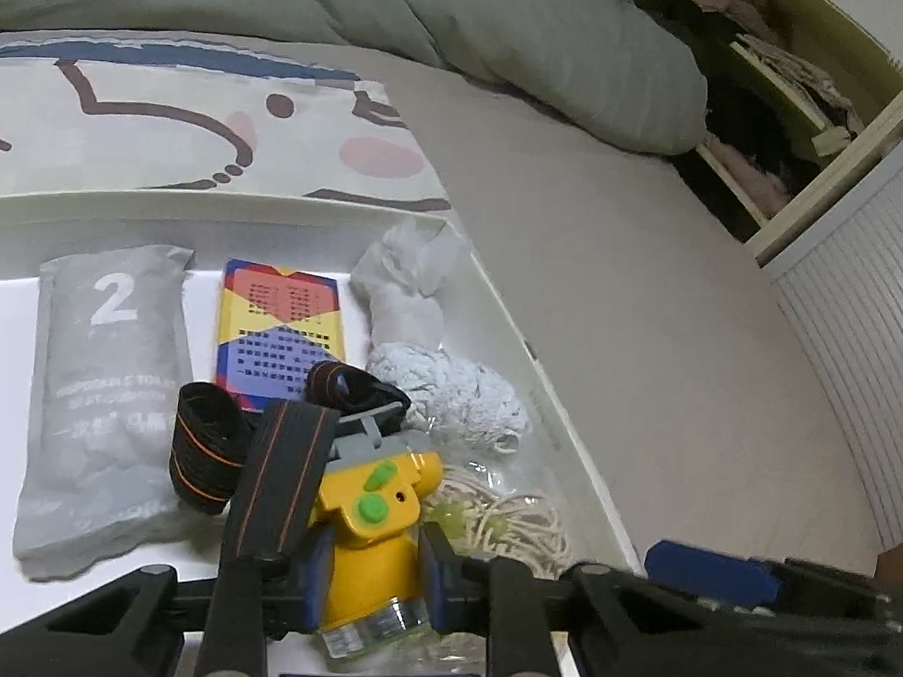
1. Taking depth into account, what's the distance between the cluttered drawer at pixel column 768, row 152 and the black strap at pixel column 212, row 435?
136cm.
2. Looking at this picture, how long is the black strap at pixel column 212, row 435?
4cm.
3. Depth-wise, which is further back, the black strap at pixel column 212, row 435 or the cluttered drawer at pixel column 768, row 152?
The cluttered drawer.
